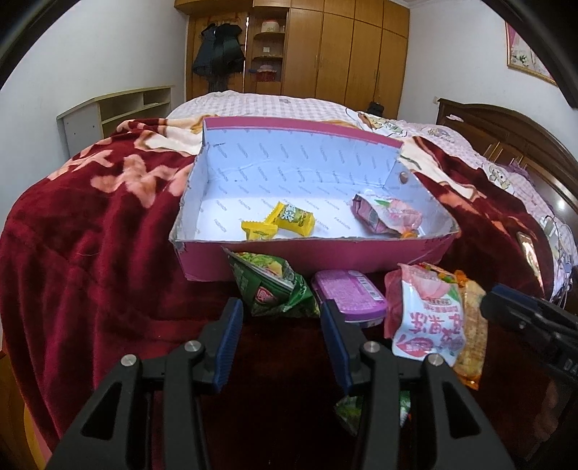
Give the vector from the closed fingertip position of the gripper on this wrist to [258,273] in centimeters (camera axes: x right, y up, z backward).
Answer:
(-1.2, 2.0, 0.4)

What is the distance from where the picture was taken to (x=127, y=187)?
0.767 feet

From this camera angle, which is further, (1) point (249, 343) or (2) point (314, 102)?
(2) point (314, 102)

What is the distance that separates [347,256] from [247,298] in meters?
0.083

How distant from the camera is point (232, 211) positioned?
0.778ft

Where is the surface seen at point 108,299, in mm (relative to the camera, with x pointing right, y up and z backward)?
(-128, -39, -126)

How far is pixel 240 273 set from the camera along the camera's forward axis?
0.133 meters

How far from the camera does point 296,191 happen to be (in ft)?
0.921

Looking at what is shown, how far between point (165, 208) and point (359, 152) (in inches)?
10.13

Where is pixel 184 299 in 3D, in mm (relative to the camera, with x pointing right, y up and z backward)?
(-72, -39, -155)

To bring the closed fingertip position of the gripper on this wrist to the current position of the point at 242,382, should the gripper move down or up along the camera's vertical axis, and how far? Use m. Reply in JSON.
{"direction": "down", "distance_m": 0.041}

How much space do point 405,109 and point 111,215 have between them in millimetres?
3172

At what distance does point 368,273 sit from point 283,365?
4.48 inches

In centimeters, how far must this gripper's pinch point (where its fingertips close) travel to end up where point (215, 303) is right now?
5.0

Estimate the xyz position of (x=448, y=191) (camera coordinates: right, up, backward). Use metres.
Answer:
(0.290, 0.095, -0.289)

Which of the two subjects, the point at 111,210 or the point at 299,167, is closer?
the point at 111,210

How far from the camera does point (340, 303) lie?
138mm

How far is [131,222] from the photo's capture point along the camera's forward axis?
0.650ft

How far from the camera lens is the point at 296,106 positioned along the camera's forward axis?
80.2 centimetres

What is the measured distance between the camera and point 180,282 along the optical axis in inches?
6.58

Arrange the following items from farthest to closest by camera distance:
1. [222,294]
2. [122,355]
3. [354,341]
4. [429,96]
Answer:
[429,96]
[222,294]
[122,355]
[354,341]

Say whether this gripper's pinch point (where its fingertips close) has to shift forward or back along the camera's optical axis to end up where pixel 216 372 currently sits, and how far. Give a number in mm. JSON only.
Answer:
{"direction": "back", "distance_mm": 63}

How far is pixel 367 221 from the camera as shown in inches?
9.05

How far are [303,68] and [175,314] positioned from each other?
289.6 cm

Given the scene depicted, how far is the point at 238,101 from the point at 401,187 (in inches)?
34.76

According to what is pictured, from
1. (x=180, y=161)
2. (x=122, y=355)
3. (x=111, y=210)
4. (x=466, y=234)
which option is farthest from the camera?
(x=180, y=161)

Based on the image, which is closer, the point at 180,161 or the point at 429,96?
the point at 180,161
